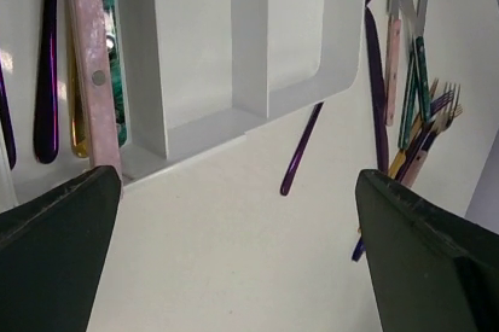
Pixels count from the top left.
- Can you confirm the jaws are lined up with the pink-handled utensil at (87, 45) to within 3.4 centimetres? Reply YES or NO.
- NO
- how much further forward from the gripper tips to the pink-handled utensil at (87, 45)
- 6.3 centimetres
